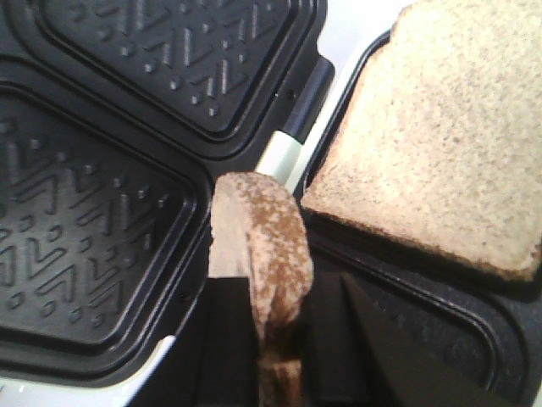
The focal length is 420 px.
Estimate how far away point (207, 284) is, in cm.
11.0
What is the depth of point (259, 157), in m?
0.234
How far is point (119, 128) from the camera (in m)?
0.192
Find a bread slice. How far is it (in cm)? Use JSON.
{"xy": [258, 232], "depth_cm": 10.7}
